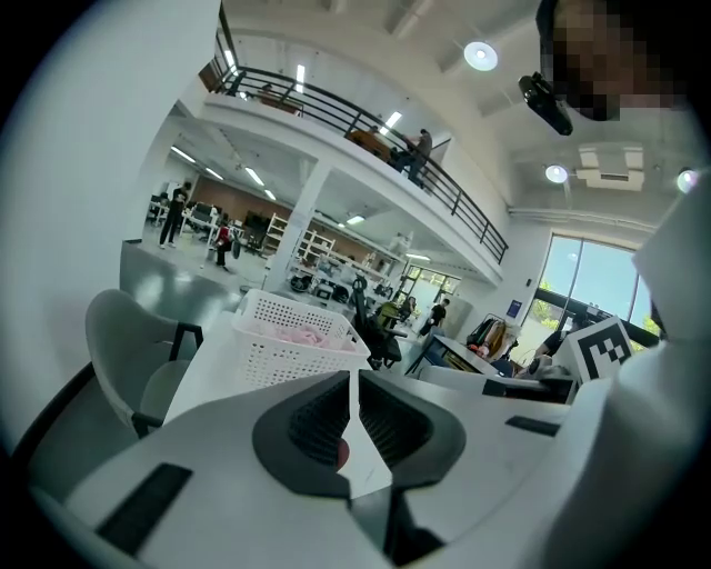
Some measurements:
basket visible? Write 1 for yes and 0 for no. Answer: 1
